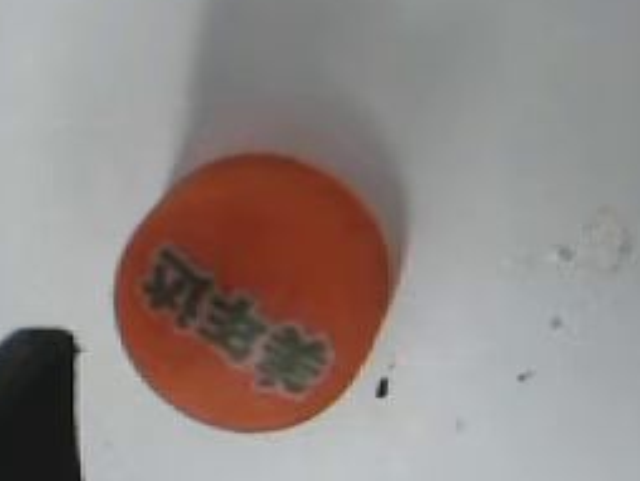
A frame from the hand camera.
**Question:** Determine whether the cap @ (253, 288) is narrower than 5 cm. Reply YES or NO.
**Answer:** YES

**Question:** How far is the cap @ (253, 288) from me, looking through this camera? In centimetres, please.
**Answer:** I'd estimate 12.1 cm.

